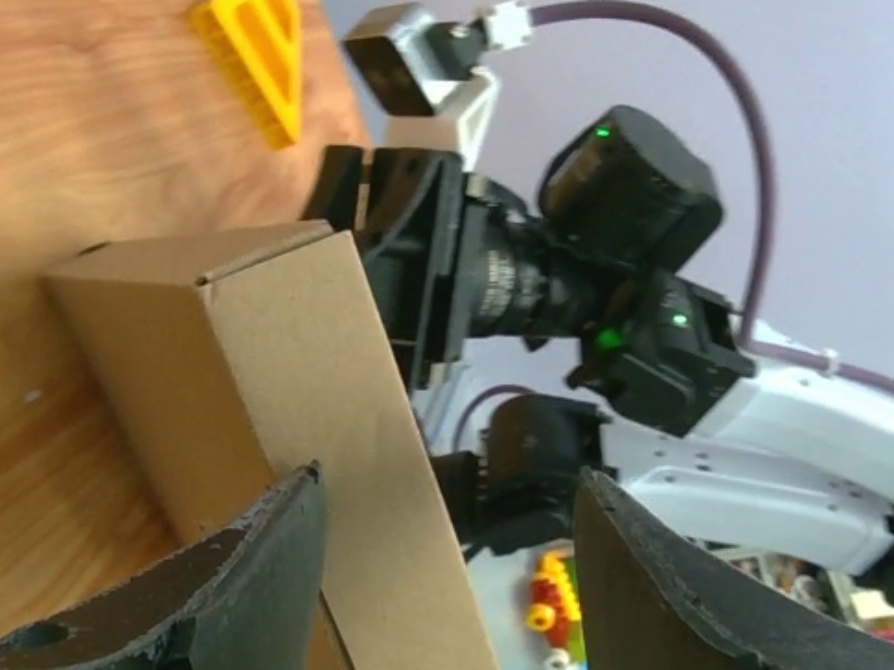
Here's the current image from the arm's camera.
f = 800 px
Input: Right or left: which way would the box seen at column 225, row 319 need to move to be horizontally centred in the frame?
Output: right
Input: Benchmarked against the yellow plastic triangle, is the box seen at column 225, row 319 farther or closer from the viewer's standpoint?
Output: closer
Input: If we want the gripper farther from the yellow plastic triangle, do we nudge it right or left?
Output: right
